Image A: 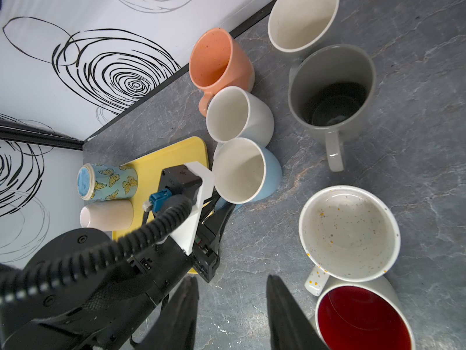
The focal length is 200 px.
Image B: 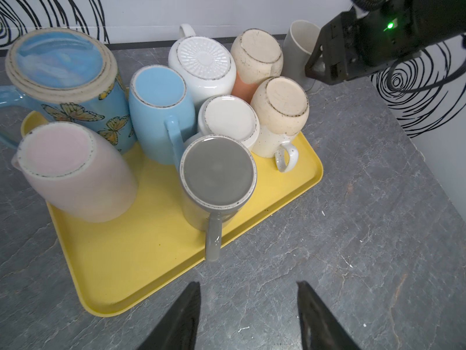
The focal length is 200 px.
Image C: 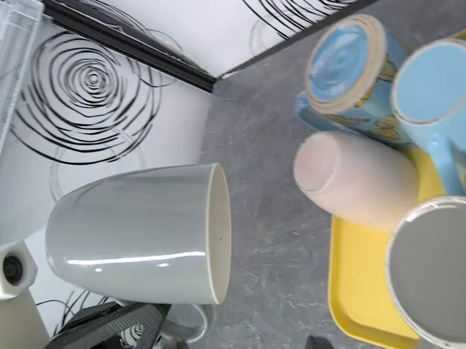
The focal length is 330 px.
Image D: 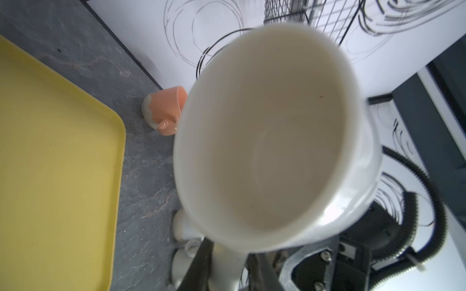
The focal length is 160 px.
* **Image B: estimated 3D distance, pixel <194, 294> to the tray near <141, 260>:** 20 cm
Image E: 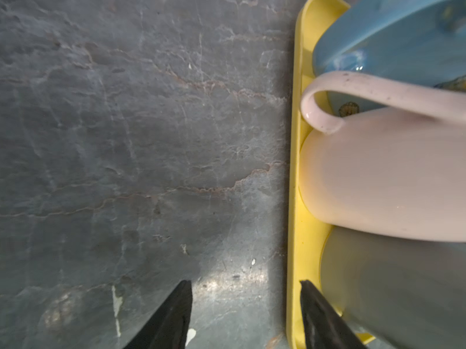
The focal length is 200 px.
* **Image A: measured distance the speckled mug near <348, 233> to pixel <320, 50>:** 22 cm
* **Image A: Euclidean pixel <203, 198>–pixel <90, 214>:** 43 cm
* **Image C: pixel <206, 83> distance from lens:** 82 cm
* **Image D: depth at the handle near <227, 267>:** 7 cm
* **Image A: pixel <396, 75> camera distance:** 26 cm
